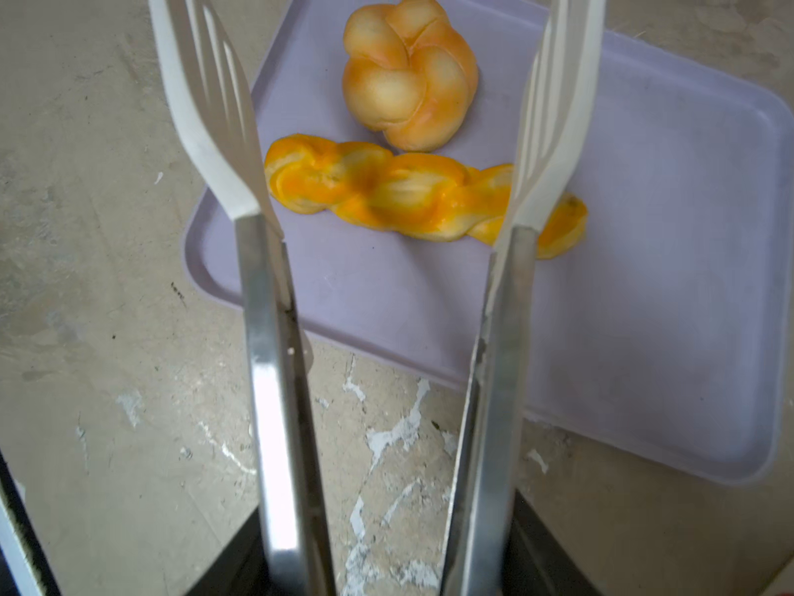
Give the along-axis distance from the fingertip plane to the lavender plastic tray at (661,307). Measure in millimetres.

138 millimetres

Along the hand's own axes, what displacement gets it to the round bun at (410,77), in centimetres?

right by 1.0 centimetres, up by 10.9 centimetres, forward by 17.4 centimetres

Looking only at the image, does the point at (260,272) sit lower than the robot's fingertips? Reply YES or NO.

NO

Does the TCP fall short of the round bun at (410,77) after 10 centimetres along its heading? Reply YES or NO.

YES

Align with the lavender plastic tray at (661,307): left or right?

right

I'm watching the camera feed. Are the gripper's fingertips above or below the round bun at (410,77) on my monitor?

below

